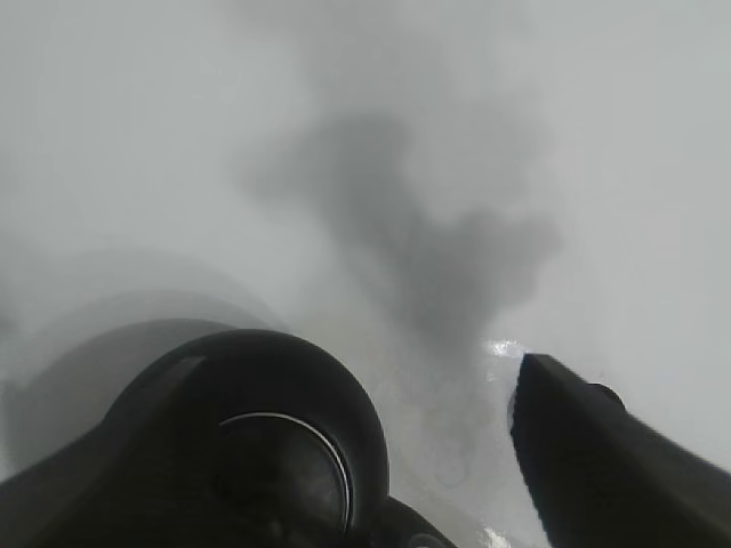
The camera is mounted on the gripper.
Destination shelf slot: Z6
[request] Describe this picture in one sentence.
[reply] A round black object with a thin shiny ring sits at the lower left against a pale, glossy surface marked by soft grey shadows, with dark gripper fingers reaching in from the bottom corners.
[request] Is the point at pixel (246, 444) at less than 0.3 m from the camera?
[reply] yes
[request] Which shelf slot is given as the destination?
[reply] Slot Z6
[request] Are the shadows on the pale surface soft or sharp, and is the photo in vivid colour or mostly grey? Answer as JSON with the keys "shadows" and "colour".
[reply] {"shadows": "soft", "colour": "mostly grey"}
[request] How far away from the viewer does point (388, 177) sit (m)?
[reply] 0.372 m
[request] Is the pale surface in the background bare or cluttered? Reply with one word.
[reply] Bare
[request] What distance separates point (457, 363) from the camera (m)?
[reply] 0.373 m
